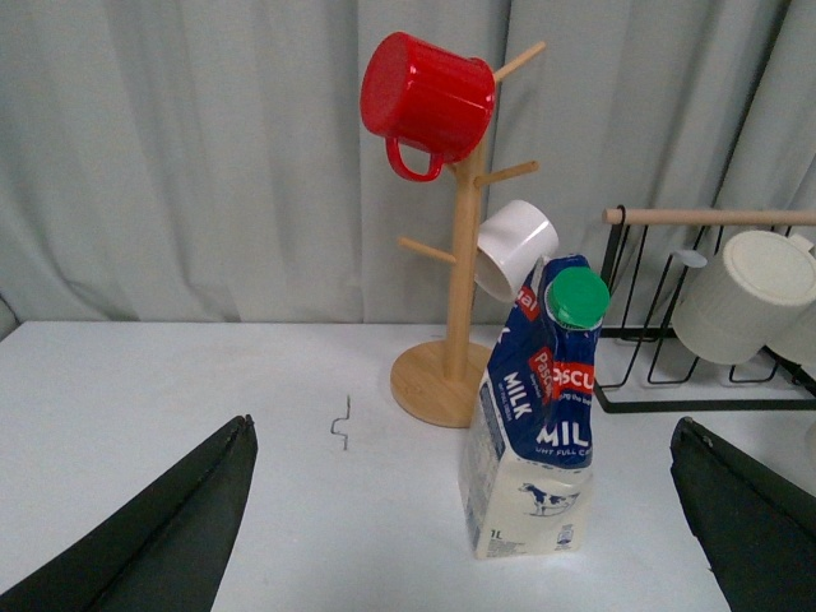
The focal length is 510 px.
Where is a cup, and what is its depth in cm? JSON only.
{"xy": [426, 96], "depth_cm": 31.6}
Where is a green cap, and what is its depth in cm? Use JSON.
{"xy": [579, 293], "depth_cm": 25.7}
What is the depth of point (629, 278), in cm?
54.2
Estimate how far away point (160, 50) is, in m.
0.43
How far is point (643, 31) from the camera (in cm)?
42.7
